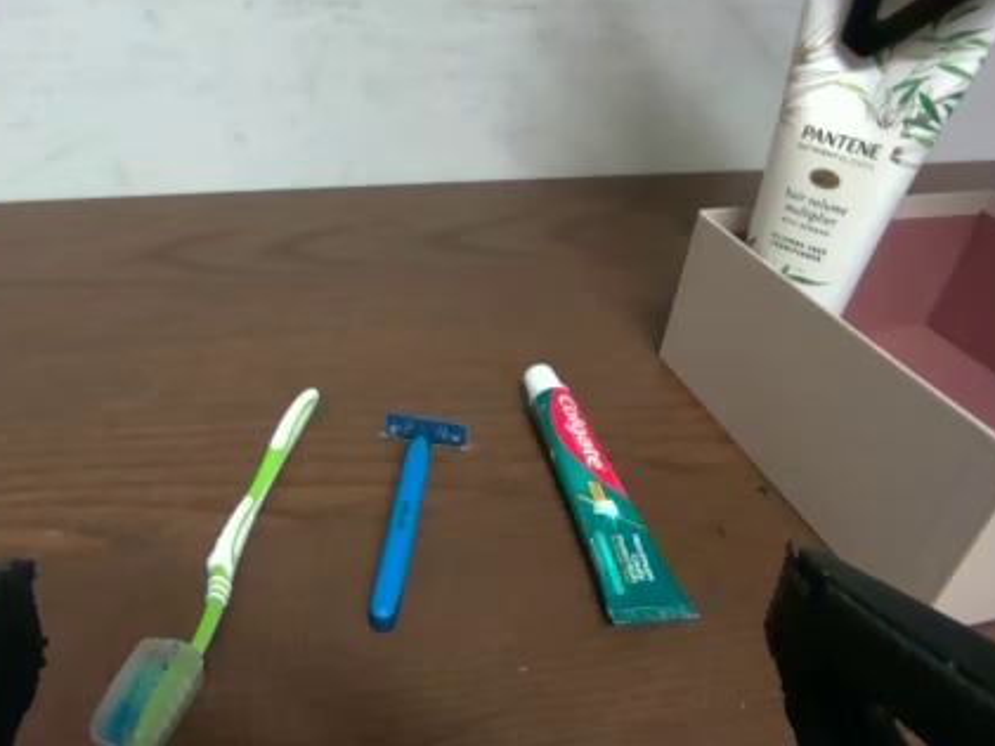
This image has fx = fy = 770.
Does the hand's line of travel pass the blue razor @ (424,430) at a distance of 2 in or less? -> No
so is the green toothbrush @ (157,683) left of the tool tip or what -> Yes
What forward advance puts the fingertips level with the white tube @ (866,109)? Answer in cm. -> 24.2 cm forward.
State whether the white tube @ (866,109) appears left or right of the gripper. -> Going by the photo, right.
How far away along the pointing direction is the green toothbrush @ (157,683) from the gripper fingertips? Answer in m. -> 0.099 m along the approach axis.
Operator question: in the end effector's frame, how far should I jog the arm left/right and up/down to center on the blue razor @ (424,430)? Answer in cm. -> You'd move 1.5 cm right and 13.5 cm down.
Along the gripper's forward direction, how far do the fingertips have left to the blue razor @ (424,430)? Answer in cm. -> 23.5 cm forward.
